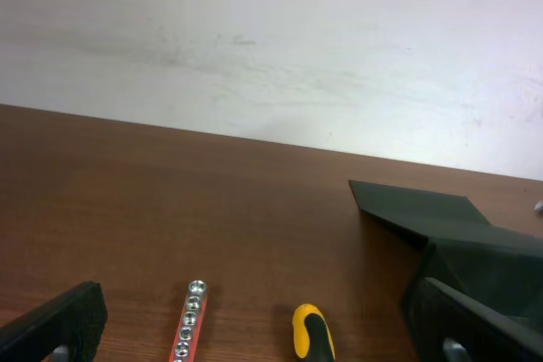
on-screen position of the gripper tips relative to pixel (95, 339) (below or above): above
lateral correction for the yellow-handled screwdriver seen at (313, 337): right
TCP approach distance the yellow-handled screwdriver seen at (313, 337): 3.8 in
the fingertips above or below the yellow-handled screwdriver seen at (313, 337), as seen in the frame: above
